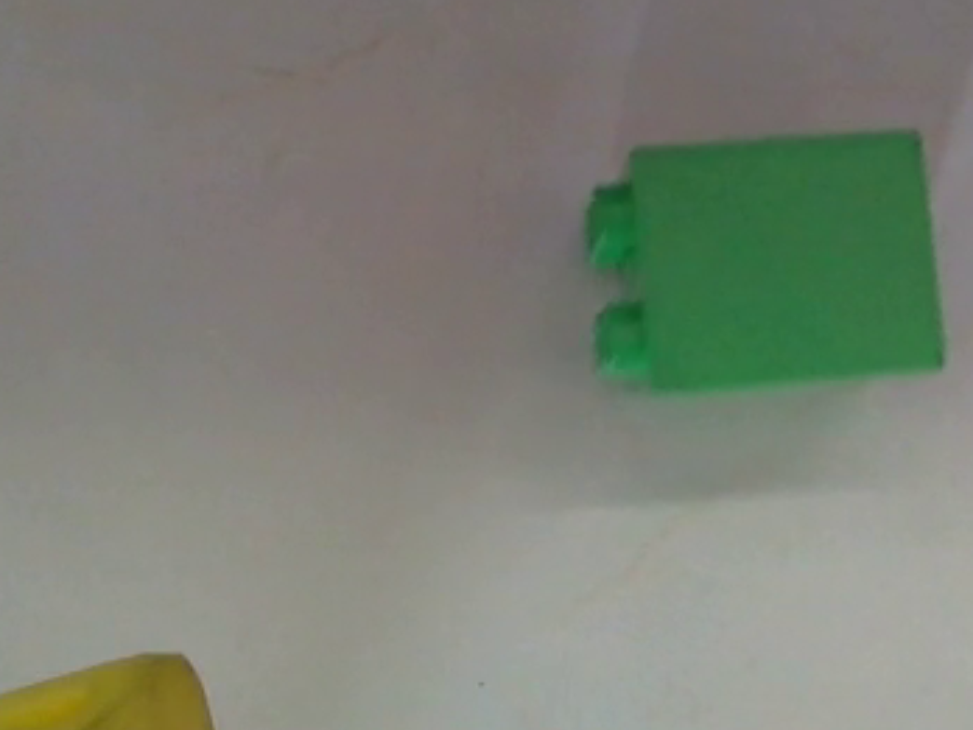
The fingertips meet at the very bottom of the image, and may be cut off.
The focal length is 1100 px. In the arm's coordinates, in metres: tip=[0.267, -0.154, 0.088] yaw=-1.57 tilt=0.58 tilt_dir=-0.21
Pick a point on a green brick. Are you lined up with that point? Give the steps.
Green brick: at (775, 261)
Spot straight below the gripper: (584, 591)
Error right in the image ~ 0.022 m
Error up in the image ~ 0.045 m
Image right, in the arm's axes = (cos(yaw), sin(yaw)) = (cos(-1.57), sin(-1.57)) = (0.001, -1.000)
Image up, in the arm's axes = (-sin(yaw), cos(yaw)) = (1.000, 0.001)
Move = error right * image right + error up * image up = 0.022 * (0.001, -1.000) + 0.045 * (1.000, 0.001) = (0.045, -0.022) m
New position = tip + move = (0.267, -0.154) + (0.045, -0.022) = (0.312, -0.176) m
Distance to move = sqrt(0.045**2 + (-0.022)**2) = 0.050 m
Lined up (within 0.02 m)? 0.050 >= 0.02, so no
